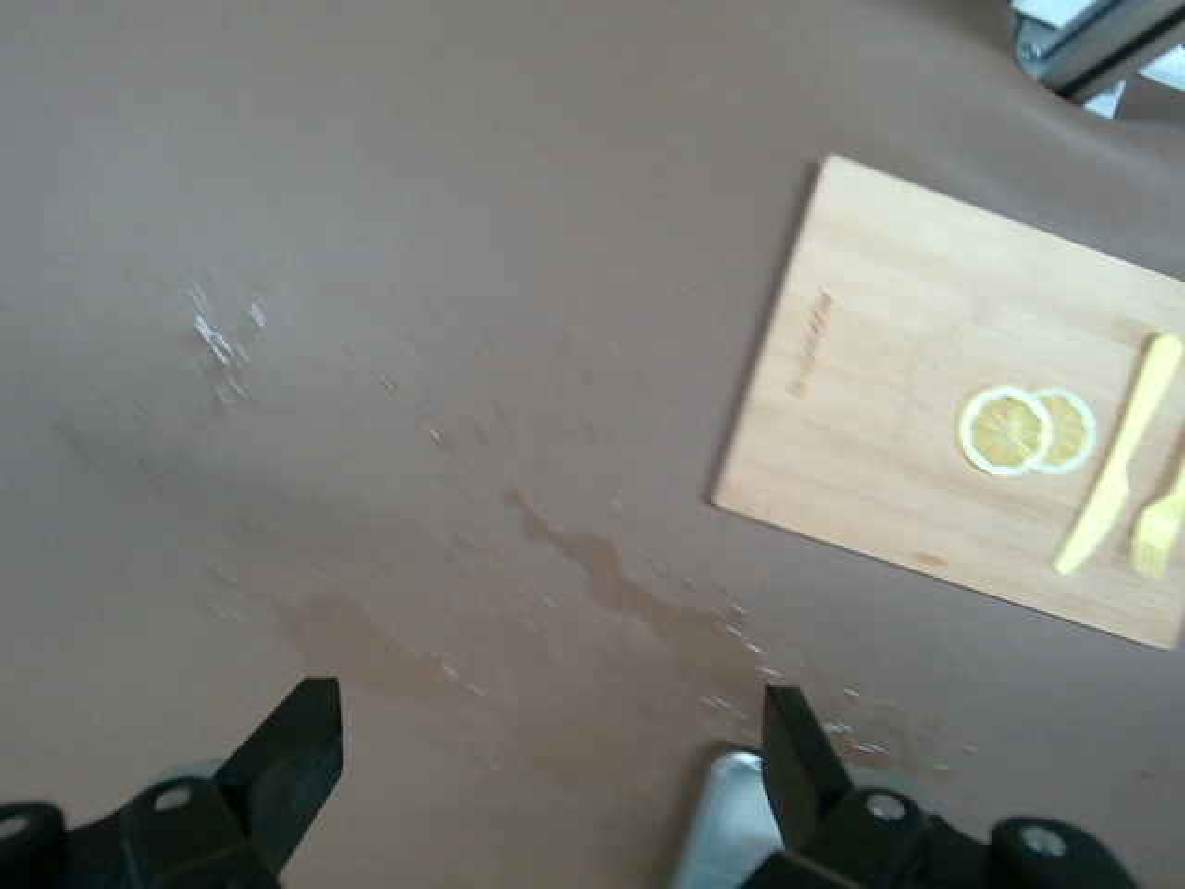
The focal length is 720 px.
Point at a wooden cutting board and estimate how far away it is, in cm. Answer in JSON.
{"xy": [923, 300], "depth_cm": 47.0}
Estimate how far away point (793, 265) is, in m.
0.470
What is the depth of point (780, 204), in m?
0.475
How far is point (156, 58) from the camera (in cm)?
45.2
